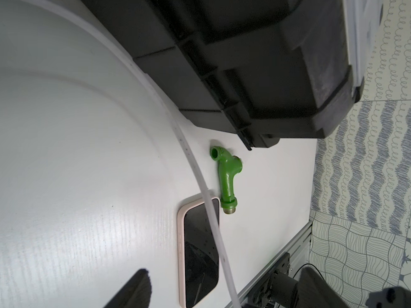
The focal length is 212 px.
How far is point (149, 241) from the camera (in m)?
0.25
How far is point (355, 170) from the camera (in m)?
0.65
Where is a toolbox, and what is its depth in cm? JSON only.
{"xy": [253, 57], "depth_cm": 12.7}
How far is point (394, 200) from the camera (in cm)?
59.7
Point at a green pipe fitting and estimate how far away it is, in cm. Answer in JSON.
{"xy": [227, 174], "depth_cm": 31.8}
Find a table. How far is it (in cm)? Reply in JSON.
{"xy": [41, 171], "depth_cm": 16.5}
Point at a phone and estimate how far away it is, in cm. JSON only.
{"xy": [198, 253], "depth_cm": 30.5}
